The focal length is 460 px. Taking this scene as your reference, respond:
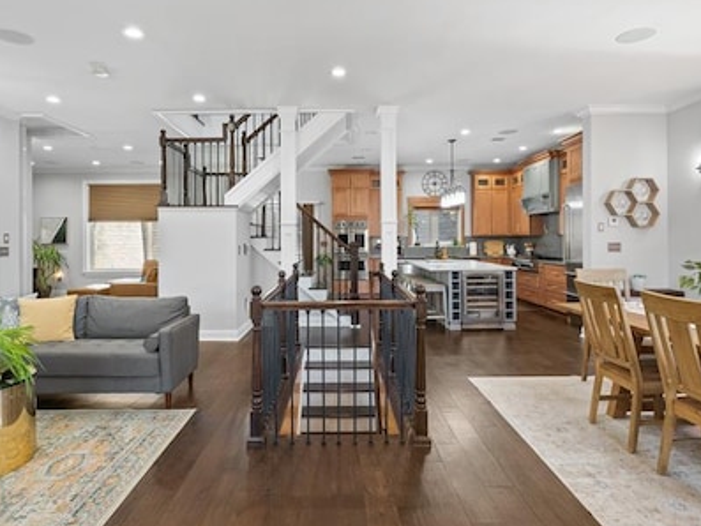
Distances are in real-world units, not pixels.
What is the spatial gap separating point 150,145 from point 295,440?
652 cm

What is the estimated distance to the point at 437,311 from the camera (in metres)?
6.87

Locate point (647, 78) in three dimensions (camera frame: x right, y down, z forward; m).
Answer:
(3.11, -1.95, 4.81)

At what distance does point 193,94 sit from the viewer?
507 centimetres

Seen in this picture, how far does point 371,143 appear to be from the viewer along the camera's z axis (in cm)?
768

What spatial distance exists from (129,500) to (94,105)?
489 cm

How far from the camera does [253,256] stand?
7221 mm

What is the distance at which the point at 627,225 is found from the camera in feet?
19.6

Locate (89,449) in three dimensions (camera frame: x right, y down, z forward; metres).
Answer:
(-1.63, 1.15, 2.86)

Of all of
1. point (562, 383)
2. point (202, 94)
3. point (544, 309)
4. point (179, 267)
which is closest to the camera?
point (562, 383)

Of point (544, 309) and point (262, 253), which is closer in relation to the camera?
point (262, 253)

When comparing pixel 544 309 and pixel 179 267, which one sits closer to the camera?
pixel 179 267

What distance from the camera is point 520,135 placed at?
7.31m

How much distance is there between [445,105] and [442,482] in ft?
14.7

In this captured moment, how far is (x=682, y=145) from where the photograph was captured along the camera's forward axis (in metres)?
5.66

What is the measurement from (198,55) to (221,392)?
3008 millimetres

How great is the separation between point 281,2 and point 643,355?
11.8 feet

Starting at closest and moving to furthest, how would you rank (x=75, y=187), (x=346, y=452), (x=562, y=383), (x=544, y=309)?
(x=346, y=452)
(x=562, y=383)
(x=544, y=309)
(x=75, y=187)

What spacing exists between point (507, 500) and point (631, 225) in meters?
4.84

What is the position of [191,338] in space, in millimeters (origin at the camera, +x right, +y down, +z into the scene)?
(-1377, 636, 3938)

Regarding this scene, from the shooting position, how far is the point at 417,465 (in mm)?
2753

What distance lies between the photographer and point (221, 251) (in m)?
6.02

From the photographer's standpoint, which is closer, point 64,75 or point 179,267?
point 64,75
